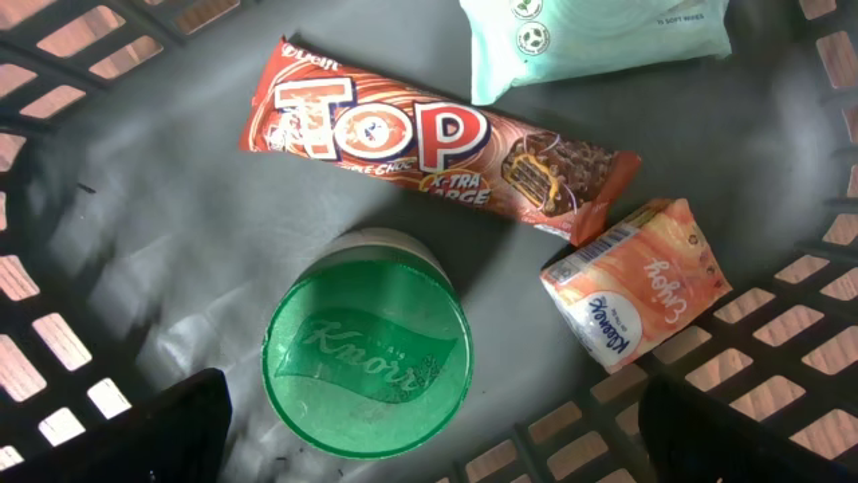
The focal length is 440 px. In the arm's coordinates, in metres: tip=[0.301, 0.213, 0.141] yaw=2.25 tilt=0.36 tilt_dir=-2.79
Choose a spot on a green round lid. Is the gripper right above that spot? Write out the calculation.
Green round lid: at (368, 362)
Spot straight below the gripper: (413, 336)
Gap right in the image ≈ -0.014 m
Gap up in the image ≈ -0.008 m
Image right, in the arm's axes = (cos(yaw), sin(yaw)) = (cos(2.25), sin(2.25)) = (-0.628, 0.778)
Image up, in the arm's axes = (-sin(yaw), cos(yaw)) = (-0.778, -0.628)
Move = gap right · image right + gap up · image up = -0.014 · (-0.628, 0.778) + (-0.008) · (-0.778, -0.628) = (0.015, -0.006) m
Target = tip + move = (0.301, 0.213) + (0.015, -0.006) = (0.316, 0.207) m
Length of the move = √(0.015² + (-0.006)²) = 0.016 m
Lined up (within 0.02 m)? 0.016 < 0.02, so yes
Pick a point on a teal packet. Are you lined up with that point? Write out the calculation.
Teal packet: at (543, 40)
Spot straight below the gripper: (413, 336)
Gap right in the image ≈ 0.061 m
Gap up in the image ≈ 0.110 m
Image right, in the arm's axes = (cos(yaw), sin(yaw)) = (cos(2.25), sin(2.25)) = (-0.628, 0.778)
Image up, in the arm's axes = (-sin(yaw), cos(yaw)) = (-0.778, -0.628)
Move = gap right · image right + gap up · image up = 0.061 · (-0.628, 0.778) + 0.110 · (-0.778, -0.628) = (-0.124, -0.022) m
Target = tip + move = (0.301, 0.213) + (-0.124, -0.022) = (0.177, 0.191) m
Length of the move = √((-0.124)² + (-0.022)²) = 0.126 m
Lined up (within 0.02 m)? 0.126 ≥ 0.02, so no
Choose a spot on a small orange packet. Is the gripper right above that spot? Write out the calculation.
Small orange packet: at (641, 281)
Spot straight below the gripper: (413, 336)
Gap right in the image ≈ 0.107 m
Gap up in the image ≈ 0.006 m
Image right, in the arm's axes = (cos(yaw), sin(yaw)) = (cos(2.25), sin(2.25)) = (-0.628, 0.778)
Image up, in the arm's axes = (-sin(yaw), cos(yaw)) = (-0.778, -0.628)
Move = gap right · image right + gap up · image up = 0.107 · (-0.628, 0.778) + 0.006 · (-0.778, -0.628) = (-0.072, 0.079) m
Target = tip + move = (0.301, 0.213) + (-0.072, 0.079) = (0.229, 0.292) m
Length of the move = √((-0.072)² + 0.079²) = 0.107 m
Lined up (within 0.02 m)? 0.107 ≥ 0.02, so no
